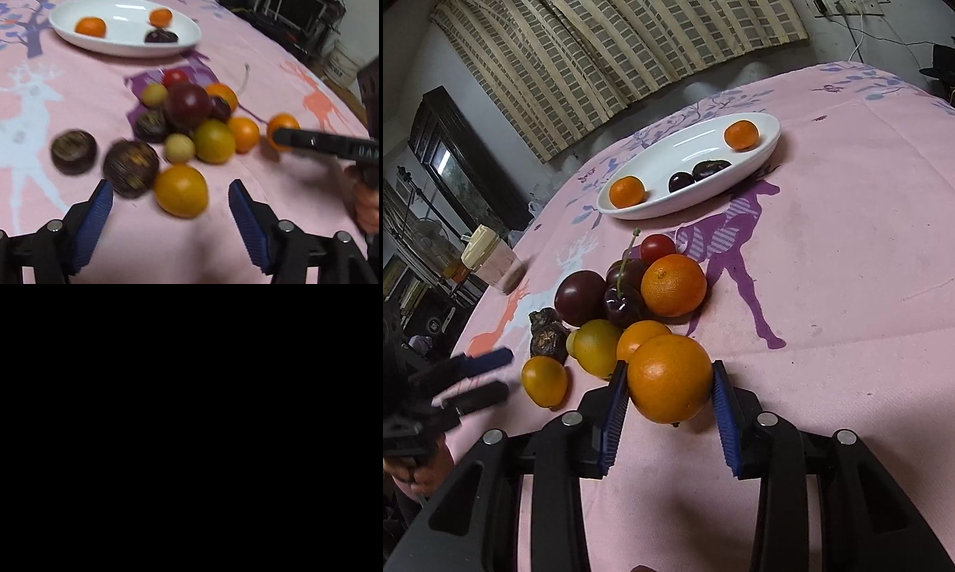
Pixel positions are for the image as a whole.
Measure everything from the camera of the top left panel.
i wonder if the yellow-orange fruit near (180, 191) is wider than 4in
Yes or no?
no

